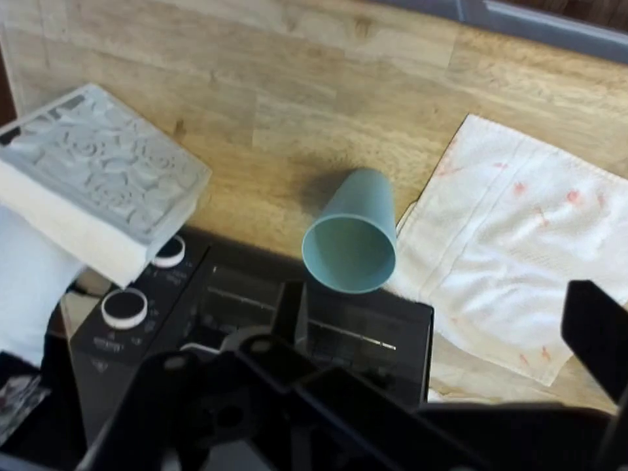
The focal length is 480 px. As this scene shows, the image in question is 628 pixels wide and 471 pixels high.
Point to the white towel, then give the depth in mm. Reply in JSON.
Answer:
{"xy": [553, 197], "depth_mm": 496}

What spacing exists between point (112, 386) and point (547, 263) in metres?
0.49

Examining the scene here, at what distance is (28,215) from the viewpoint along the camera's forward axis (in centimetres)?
43.9

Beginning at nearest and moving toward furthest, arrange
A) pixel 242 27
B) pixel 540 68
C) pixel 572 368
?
pixel 540 68, pixel 242 27, pixel 572 368

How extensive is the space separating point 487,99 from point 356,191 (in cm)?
15.6

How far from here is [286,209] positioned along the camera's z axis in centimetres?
58.8

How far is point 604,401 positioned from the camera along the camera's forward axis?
64.4 cm

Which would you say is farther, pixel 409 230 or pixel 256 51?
pixel 409 230

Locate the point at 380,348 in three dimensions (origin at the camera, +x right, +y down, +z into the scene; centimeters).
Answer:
(7.5, 12.8, 53.8)

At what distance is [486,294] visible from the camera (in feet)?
1.91

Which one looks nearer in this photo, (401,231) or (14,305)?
(14,305)

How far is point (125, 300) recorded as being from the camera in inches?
20.45

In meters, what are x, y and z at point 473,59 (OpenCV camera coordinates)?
(0.150, -0.165, 0.443)

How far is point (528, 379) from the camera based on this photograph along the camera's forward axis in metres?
0.65

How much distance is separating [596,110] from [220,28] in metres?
0.37

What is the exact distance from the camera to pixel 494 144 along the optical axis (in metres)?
0.48

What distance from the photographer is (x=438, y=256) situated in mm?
565

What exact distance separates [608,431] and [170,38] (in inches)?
20.75
